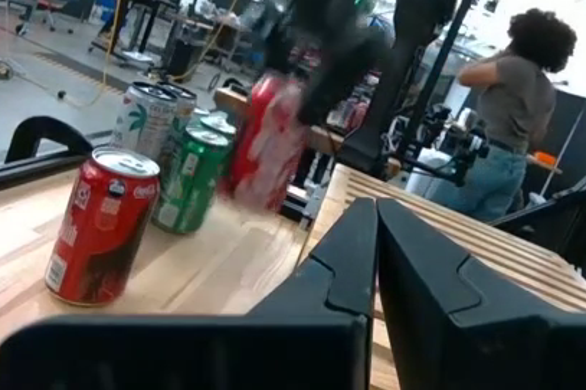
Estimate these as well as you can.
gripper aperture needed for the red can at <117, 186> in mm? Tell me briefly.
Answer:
63 millimeters wide.
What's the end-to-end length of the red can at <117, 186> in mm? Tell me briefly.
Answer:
Roughly 135 millimeters.
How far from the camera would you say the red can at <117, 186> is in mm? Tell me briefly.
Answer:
Around 378 millimeters.
